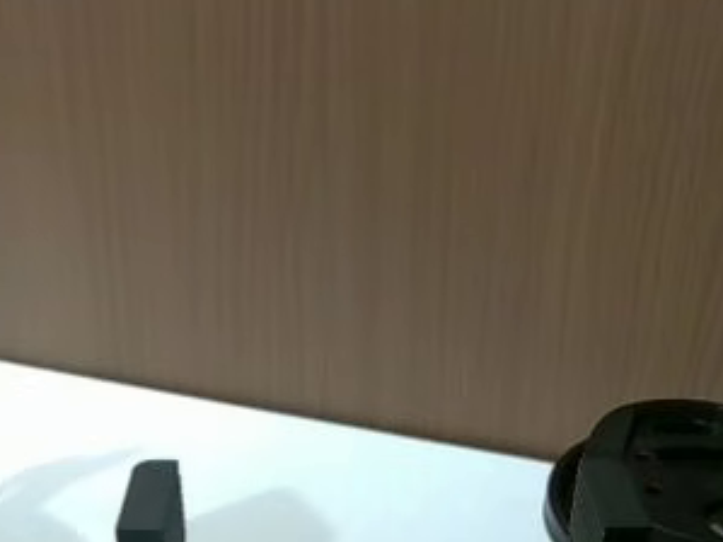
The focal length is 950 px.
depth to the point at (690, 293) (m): 0.42
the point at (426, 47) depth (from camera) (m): 0.42
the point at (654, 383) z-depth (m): 0.44
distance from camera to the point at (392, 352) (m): 0.48
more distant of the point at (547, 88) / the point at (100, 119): point at (100, 119)
